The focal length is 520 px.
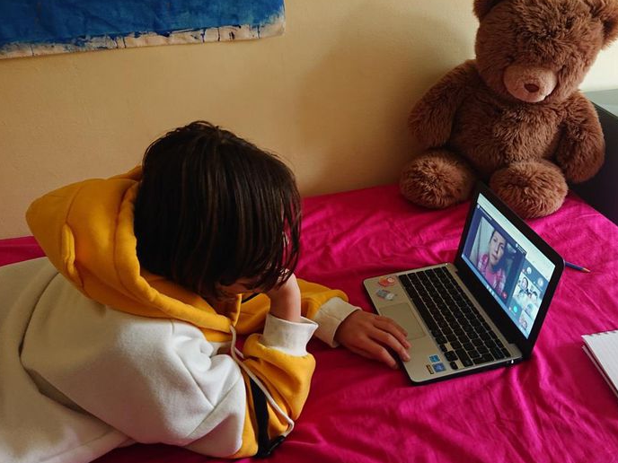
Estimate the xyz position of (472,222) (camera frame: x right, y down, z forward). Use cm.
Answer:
(31, -2, 100)

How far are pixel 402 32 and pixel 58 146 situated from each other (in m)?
0.87

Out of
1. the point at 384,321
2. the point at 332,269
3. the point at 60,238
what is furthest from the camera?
the point at 332,269

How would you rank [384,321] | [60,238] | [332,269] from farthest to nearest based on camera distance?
1. [332,269]
2. [384,321]
3. [60,238]

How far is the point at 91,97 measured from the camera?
120 cm

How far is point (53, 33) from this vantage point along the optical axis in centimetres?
109

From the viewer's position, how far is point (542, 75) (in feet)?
3.70

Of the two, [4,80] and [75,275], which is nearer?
[75,275]

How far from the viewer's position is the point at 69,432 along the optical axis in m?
0.67

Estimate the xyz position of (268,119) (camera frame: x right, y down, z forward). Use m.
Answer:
(-0.10, -0.28, 1.31)

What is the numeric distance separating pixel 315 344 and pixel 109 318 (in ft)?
1.29

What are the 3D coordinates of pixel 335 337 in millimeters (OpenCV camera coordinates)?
(46, 186, 912)

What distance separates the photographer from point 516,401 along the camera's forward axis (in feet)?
2.56

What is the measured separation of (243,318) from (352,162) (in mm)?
647

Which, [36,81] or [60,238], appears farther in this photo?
[36,81]

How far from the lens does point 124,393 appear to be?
65cm

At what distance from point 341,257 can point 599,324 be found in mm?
499

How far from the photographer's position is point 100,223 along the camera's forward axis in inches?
24.4

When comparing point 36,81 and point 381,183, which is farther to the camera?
point 381,183

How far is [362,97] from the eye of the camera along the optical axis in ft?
4.38

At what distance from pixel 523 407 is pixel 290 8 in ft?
3.06

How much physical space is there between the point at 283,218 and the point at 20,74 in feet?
2.71

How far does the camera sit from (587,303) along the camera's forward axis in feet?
3.12
